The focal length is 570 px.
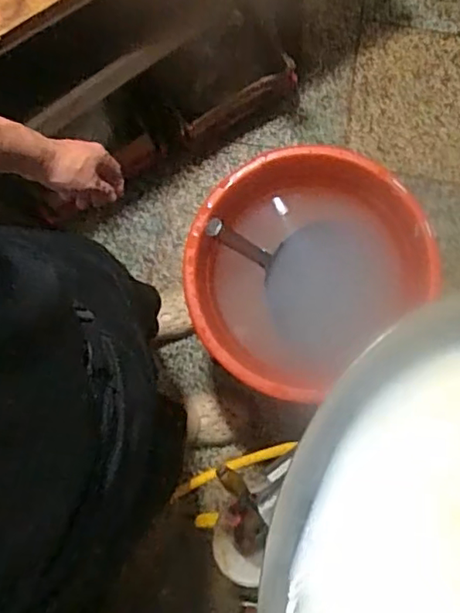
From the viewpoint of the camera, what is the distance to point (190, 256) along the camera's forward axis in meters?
1.05

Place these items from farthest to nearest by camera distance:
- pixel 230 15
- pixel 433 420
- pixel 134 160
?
pixel 134 160
pixel 230 15
pixel 433 420

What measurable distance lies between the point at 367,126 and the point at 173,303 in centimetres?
70.4

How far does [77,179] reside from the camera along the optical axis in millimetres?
682

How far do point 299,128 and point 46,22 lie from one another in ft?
2.77

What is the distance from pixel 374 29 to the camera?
1.47 m

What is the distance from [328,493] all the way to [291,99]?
1178 millimetres

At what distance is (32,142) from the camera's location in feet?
2.05

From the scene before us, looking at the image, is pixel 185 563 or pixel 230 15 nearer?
pixel 230 15

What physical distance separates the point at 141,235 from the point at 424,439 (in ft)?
3.48

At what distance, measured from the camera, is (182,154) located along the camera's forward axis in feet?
5.00

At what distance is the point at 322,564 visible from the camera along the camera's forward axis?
57.4cm

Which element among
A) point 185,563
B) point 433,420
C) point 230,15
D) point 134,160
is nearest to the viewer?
point 433,420

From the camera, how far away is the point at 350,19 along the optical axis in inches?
59.09

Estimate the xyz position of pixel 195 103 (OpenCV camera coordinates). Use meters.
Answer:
(-0.088, -0.543, 1.414)

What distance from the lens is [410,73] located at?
146.0cm

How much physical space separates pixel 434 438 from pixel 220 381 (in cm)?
91.5

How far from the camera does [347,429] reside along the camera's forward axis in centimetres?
57.6

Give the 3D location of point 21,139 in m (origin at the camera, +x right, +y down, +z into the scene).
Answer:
(-0.224, -0.188, 0.610)

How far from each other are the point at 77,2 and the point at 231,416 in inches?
38.53

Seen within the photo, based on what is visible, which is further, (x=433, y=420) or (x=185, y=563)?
(x=185, y=563)

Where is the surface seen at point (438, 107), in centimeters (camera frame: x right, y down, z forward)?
(58.1, -56.0, 144.4)

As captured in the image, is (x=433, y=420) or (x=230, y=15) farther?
(x=230, y=15)
